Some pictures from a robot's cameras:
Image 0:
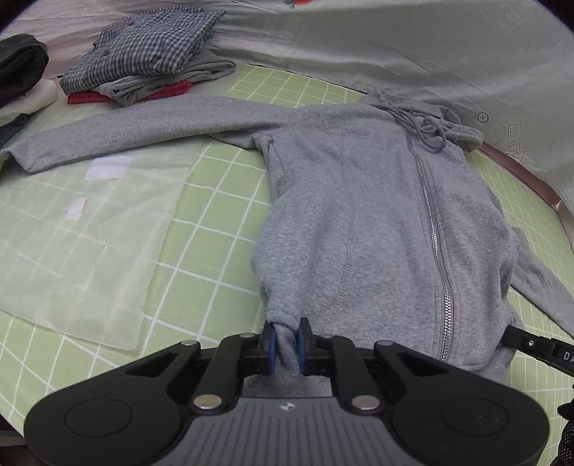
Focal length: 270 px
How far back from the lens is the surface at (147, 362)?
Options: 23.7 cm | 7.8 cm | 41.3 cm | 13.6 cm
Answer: 7.8 cm
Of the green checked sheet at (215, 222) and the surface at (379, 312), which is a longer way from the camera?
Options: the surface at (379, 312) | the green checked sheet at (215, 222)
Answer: the green checked sheet at (215, 222)
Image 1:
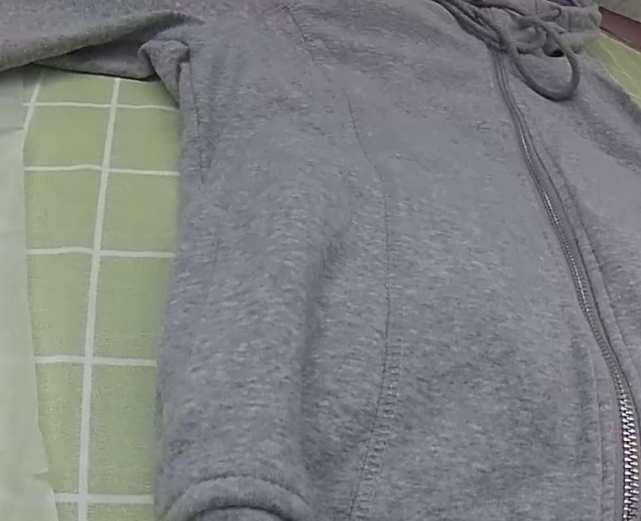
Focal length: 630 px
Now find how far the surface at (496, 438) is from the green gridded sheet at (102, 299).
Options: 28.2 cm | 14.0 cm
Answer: 14.0 cm
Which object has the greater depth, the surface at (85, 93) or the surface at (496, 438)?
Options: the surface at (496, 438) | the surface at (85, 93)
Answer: the surface at (85, 93)
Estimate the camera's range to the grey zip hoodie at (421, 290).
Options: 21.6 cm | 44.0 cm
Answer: 21.6 cm
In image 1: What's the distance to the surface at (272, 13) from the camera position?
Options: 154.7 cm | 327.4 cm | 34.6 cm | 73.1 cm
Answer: 34.6 cm
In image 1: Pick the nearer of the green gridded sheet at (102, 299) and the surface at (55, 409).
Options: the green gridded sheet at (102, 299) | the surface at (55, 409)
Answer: the surface at (55, 409)
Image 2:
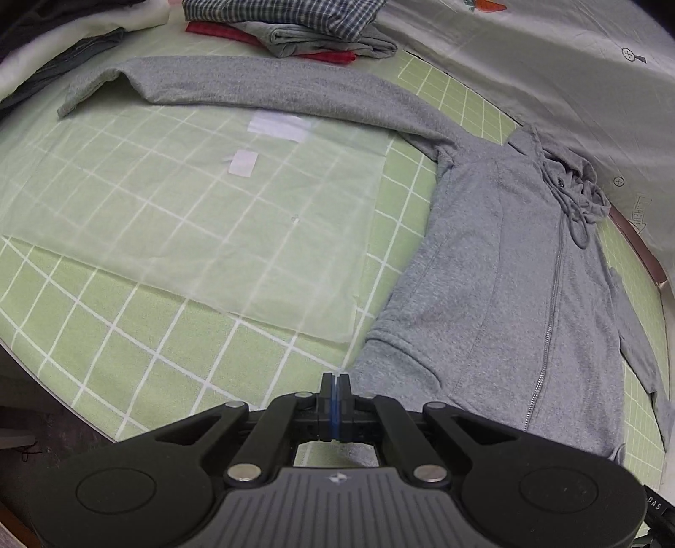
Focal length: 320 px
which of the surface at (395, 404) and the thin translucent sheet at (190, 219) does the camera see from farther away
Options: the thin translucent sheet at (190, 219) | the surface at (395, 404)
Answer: the thin translucent sheet at (190, 219)
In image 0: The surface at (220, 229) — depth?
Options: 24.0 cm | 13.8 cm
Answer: 24.0 cm
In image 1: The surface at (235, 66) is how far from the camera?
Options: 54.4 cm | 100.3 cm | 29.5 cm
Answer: 29.5 cm
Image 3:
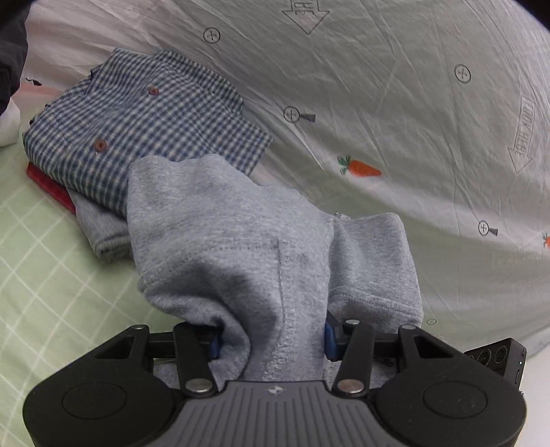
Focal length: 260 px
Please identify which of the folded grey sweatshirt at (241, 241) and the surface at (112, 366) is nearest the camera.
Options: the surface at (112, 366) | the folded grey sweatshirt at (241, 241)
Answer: the surface at (112, 366)
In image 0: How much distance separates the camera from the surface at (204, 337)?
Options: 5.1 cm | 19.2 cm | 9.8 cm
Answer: 19.2 cm
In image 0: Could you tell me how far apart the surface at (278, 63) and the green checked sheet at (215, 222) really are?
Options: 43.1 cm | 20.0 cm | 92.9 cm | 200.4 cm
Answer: 43.1 cm
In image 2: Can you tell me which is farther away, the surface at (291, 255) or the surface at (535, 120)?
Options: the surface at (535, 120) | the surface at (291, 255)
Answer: the surface at (535, 120)
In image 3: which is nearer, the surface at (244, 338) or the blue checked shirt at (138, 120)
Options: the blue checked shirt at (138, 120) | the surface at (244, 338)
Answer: the surface at (244, 338)
